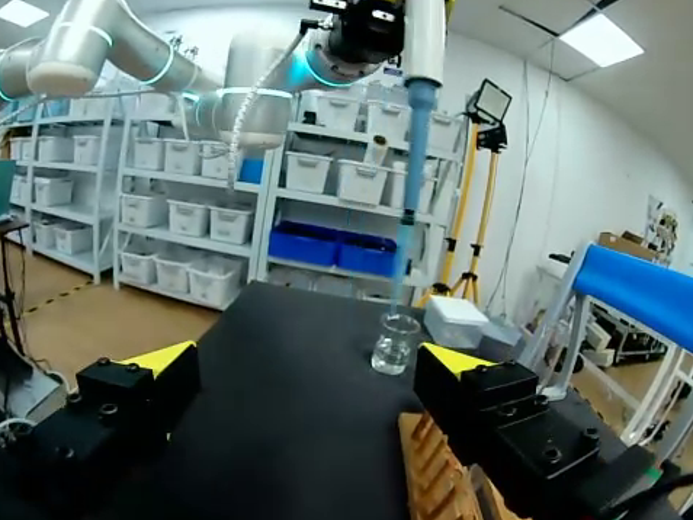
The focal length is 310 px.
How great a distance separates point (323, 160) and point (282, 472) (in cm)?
175.0

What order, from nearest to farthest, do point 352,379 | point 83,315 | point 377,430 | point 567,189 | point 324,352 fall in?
point 377,430 → point 352,379 → point 324,352 → point 83,315 → point 567,189

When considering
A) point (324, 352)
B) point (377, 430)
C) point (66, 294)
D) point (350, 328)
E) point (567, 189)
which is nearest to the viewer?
point (377, 430)

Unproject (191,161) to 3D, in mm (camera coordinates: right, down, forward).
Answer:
(-1018, -645, 1768)

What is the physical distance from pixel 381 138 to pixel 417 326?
138.6 centimetres

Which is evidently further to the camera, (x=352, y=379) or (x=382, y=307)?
(x=382, y=307)

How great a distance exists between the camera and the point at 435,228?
2.341 meters

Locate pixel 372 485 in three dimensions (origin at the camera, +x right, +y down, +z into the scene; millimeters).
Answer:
(34, 226, 246)

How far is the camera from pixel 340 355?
1.639ft

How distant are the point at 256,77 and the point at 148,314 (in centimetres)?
198.2

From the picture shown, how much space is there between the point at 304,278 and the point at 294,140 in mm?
1030

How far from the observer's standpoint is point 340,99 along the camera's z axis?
1.764 m

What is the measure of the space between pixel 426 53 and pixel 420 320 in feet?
2.076

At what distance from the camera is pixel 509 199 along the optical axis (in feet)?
7.810

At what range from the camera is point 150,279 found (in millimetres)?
1919

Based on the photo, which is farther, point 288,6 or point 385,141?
point 288,6

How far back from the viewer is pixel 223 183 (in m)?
1.779

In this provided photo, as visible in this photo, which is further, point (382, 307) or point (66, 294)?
point (66, 294)

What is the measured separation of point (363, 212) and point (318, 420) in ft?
7.033

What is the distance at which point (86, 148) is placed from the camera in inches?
64.51

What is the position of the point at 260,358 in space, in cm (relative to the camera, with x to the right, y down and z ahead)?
(-12.8, 15.2, 44.1)

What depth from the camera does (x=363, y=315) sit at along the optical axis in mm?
683

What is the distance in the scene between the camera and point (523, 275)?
2.550 metres
